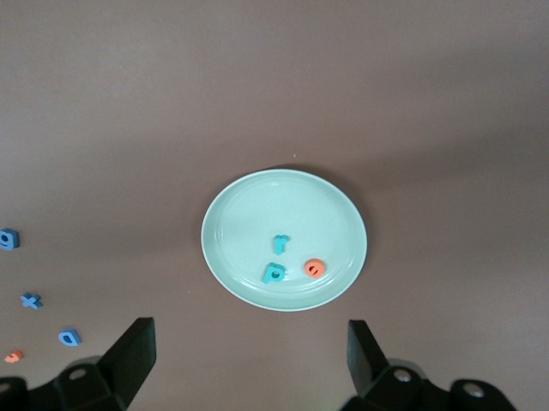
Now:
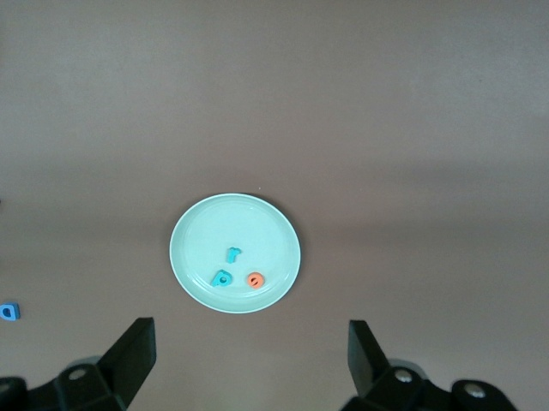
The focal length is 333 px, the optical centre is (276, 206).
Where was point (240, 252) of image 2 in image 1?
[288, 239]
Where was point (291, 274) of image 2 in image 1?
[358, 254]
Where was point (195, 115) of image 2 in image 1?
[189, 79]
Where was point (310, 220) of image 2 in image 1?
[370, 182]
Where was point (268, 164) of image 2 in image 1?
[299, 122]
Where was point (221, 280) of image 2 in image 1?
[274, 275]
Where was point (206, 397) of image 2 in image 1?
[287, 394]
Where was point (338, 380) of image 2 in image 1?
[438, 362]
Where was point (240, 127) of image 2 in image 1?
[250, 80]
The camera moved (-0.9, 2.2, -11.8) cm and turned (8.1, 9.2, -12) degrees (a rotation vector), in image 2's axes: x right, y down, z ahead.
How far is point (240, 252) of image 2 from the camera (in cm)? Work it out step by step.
In image 1: (288, 239)
Lens distortion: small
With the camera's turn undone = (288, 239) rotated by (-8.1, -9.2, 12) degrees = (222, 284)
Shift in y = 284 − 252 = 32 px
Pixels from centre = 284 − 206 = 78 px
Depth = (focal length × move down − pixels from centre × move ahead) / shift = (333 × 2.2 − 78 × (-11.8)) / 32 = (732.6 − (-920.4)) / 32 = 1653 / 32 = 51.7 cm
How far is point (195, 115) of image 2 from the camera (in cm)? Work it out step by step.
In image 1: (189, 79)
Lens distortion: small
With the camera's turn undone = (189, 79) rotated by (-8.1, -9.2, 12) degrees = (159, 105)
Shift in x = 159 − 195 = -36 px
Pixels from centre = 159 − 276 = -117 px
Depth = (focal length × move right − pixels from centre × move ahead) / shift = (333 × (-0.9) − (-117) × (-11.8)) / (-36) = (-299.7 − 1380.6) / (-36) = -1680.3 / (-36) = 46.7 cm
